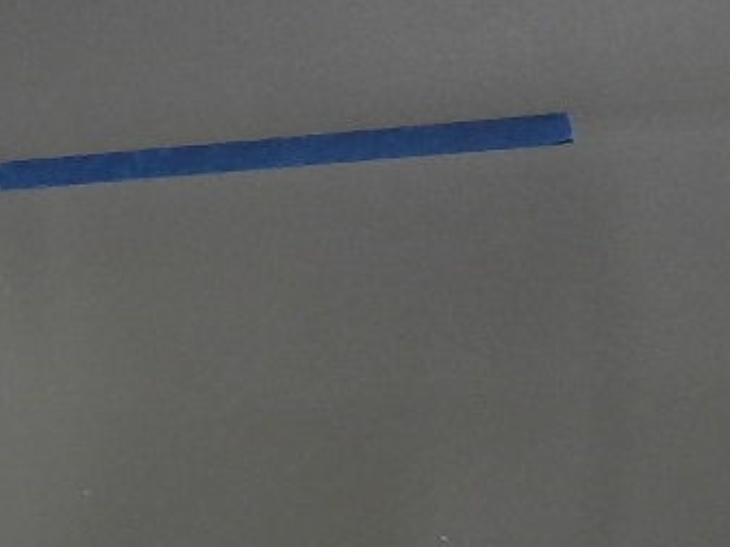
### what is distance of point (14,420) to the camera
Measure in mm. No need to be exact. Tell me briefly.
That's 322 mm.

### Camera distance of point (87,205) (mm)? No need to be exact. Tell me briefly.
Roughly 325 mm from the viewpoint.

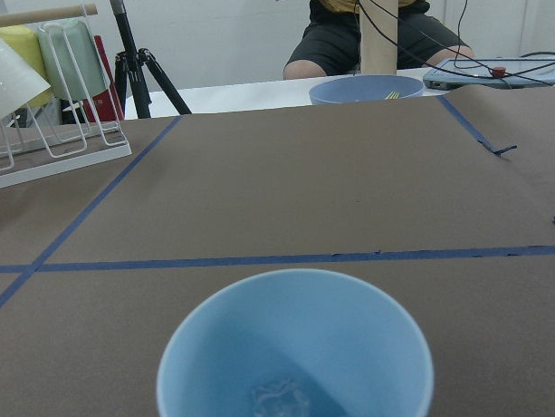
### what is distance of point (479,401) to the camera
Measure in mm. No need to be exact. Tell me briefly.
That's 194 mm.

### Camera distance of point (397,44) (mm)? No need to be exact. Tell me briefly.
Roughly 1150 mm from the viewpoint.

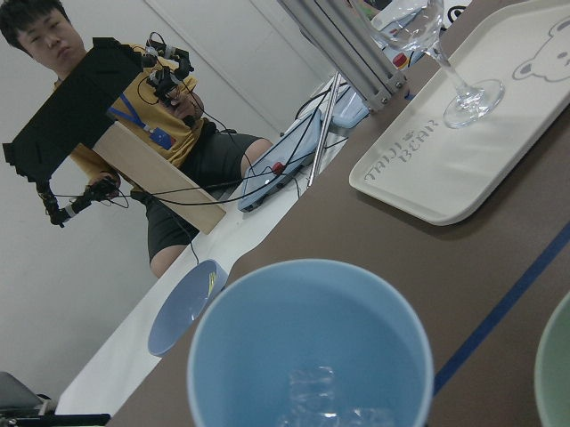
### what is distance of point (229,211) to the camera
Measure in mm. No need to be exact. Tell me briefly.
That's 1220 mm.

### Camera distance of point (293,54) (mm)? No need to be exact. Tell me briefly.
Roughly 2468 mm from the viewpoint.

